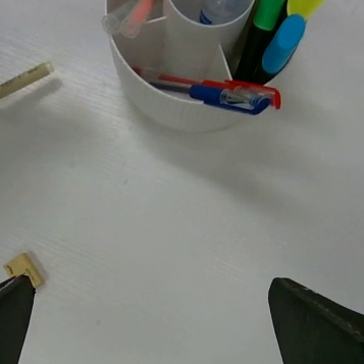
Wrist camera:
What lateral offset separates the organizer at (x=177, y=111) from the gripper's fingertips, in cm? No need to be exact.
right: 2 cm
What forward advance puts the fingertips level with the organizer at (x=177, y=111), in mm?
188 mm
